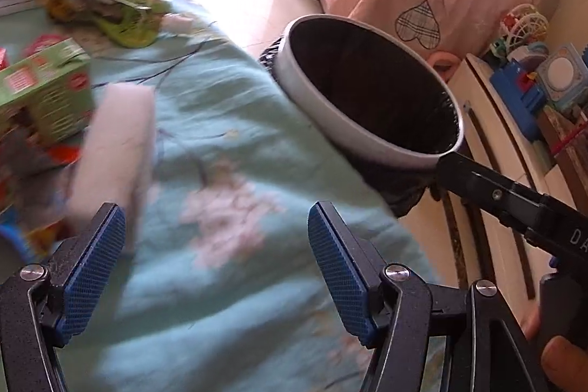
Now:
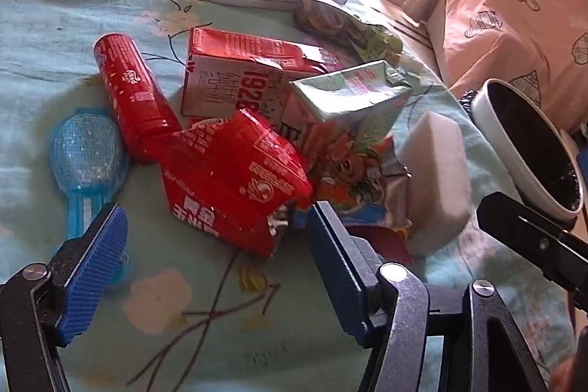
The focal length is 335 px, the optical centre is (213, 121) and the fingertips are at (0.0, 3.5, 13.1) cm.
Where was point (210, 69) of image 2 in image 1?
out of view
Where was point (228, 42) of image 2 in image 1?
out of view
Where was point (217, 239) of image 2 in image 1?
out of view
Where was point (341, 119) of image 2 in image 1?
out of view
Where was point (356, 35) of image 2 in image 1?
[108, 11]
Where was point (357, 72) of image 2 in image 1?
[24, 64]
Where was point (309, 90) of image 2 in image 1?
out of view
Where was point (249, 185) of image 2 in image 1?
out of view
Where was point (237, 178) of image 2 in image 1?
out of view
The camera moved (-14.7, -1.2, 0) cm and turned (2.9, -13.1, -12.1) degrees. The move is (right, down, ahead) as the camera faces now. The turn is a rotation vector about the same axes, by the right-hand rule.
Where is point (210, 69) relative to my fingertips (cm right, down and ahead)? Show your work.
Match in image 1: out of view, so can't triangulate
Estimated depth ≈ 18.8 cm
Right of the camera = (x - centre x) · depth / focal length = (210 - 213) · 18.8 / 335 = -0.2 cm
Down from the camera = (y - centre y) · depth / focal length = (69 - 121) · 18.8 / 335 = -2.9 cm
From the fingertips = (right, down, depth) - fingertips = (-0.2, -2.9, 18.8) - (0.0, 3.5, 13.1) = (-0.2, -6.4, 5.7) cm
Between the fingers? no
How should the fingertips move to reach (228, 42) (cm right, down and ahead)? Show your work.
Match in image 1: out of view, so can't triangulate
Estimated depth ≈ 19.5 cm
Right of the camera = (x - centre x) · depth / focal length = (228 - 213) · 19.5 / 335 = 0.9 cm
Down from the camera = (y - centre y) · depth / focal length = (42 - 121) · 19.5 / 335 = -4.6 cm
From the fingertips = (right, down, depth) - fingertips = (0.9, -4.6, 19.5) - (0.0, 3.5, 13.1) = (0.9, -8.1, 6.4) cm
Between the fingers? no
